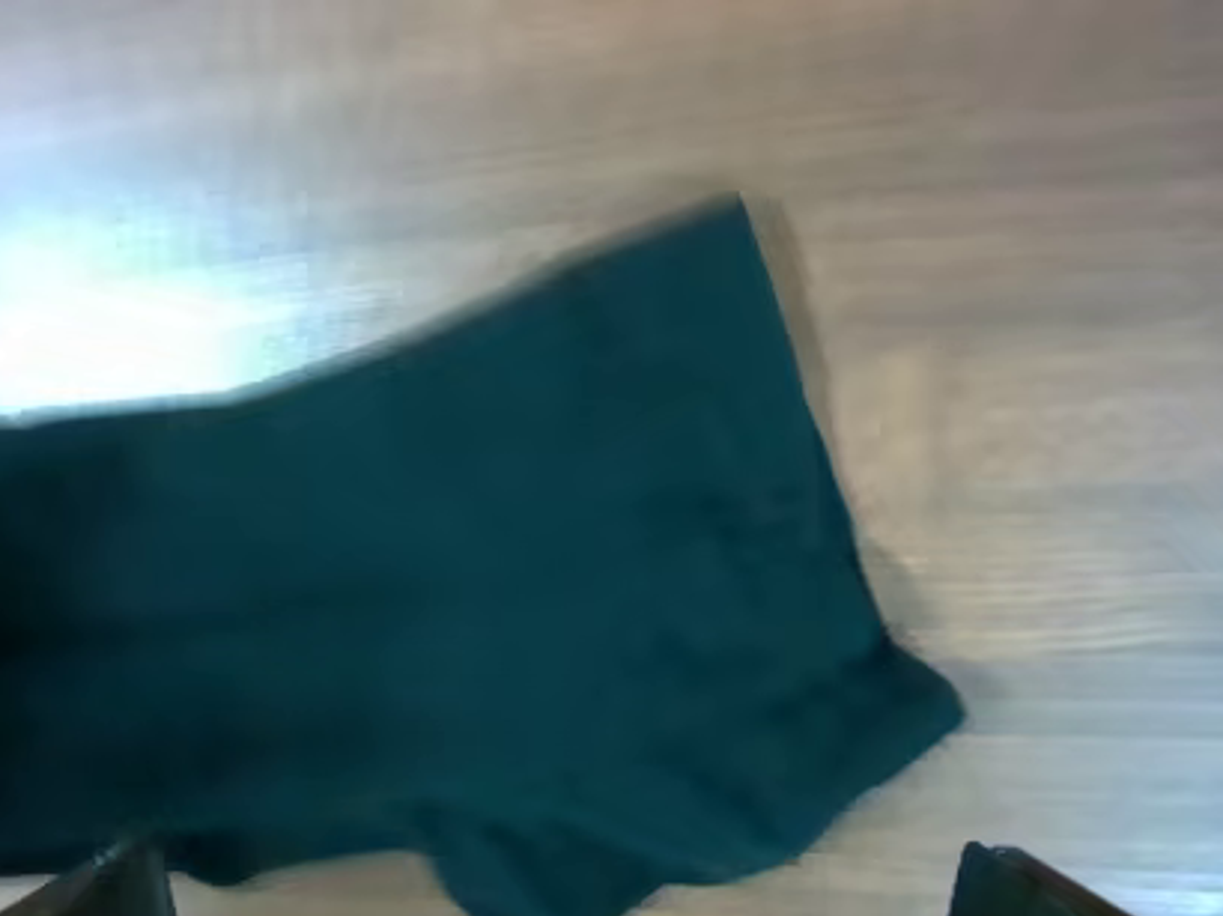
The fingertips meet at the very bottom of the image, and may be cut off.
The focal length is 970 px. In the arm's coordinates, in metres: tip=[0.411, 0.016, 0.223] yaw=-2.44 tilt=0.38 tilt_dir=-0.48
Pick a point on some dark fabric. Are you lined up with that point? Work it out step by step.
Dark fabric: at (431, 607)
Going straight down, the gripper lands at: (692, 587)
Gap right in the picture ≈ -0.092 m
Gap up in the picture ≈ -0.010 m
Picture right, in the arm's axes = (cos(yaw), sin(yaw)) = (cos(-2.44), sin(-2.44)) = (-0.764, -0.645)
Picture up, in the arm's axes = (-sin(yaw), cos(yaw)) = (0.645, -0.764)
Move = gap right · picture right + gap up · picture up = -0.092 · (-0.764, -0.645) + (-0.010) · (0.645, -0.764) = (0.064, 0.067) m
Target = tip + move = (0.411, 0.016) + (0.064, 0.067) = (0.475, 0.083) m
Distance to move = √(0.064² + 0.067²) = 0.093 m
Lined up (within 0.02 m)? 0.093 ≥ 0.02, so no
